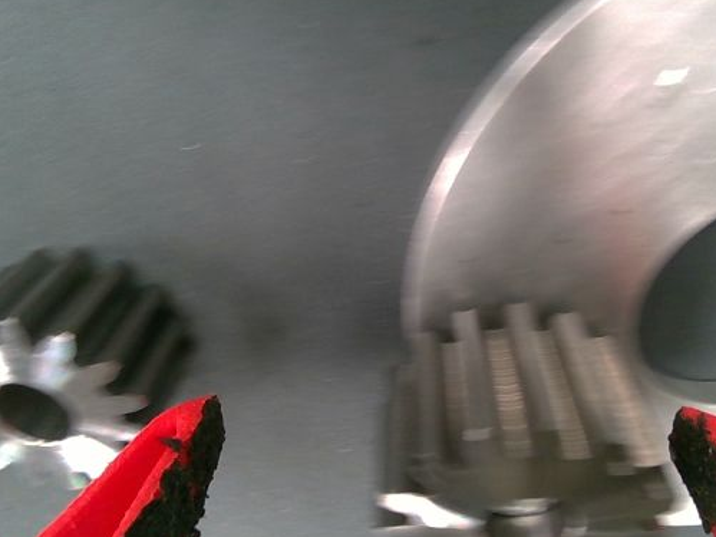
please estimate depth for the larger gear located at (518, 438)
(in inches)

About 3.1 inches.

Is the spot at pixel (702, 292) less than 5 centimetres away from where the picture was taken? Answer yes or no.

No.

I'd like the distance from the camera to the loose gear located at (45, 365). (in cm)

About 9.6 centimetres.

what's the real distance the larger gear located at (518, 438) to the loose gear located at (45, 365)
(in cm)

About 7.7 centimetres.

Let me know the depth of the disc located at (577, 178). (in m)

About 0.090 metres.

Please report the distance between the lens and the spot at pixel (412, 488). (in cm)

About 8.4 centimetres.

